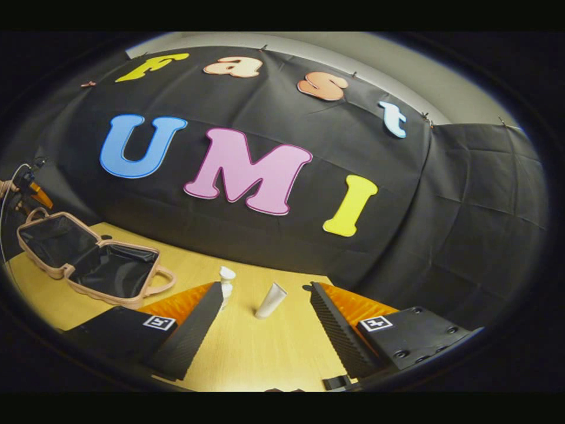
Q1. Taking 1.2 metres as the threshold, is the spot at pixel x=261, y=284 beyond it from the camera?
Options: Yes | No
A1. No

Q2. Taking 0.3 metres as the threshold, is the spot at pixel x=258, y=154 beyond it from the camera?
Options: Yes | No
A2. Yes

Q3. Taking 0.25 metres as the threshold, is the spot at pixel x=154, y=185 beyond it from the camera?
Options: No | Yes
A3. Yes

Q4. Taking 0.13 metres as the threshold, is the spot at pixel x=376, y=309 beyond it from the camera?
Options: Yes | No
A4. No

Q5. Taking 0.055 metres as the threshold, is the spot at pixel x=160, y=303 beyond it from the camera?
Options: Yes | No
A5. Yes

Q6. Taking 0.5 metres as the threshold, is the spot at pixel x=394, y=229 beyond it from the camera?
Options: No | Yes
A6. Yes

Q7. Where along the depth axis is the spot at pixel x=202, y=211, counting from the camera?
Options: 0.257 metres | 0.390 metres | 0.593 metres
A7. 0.593 metres

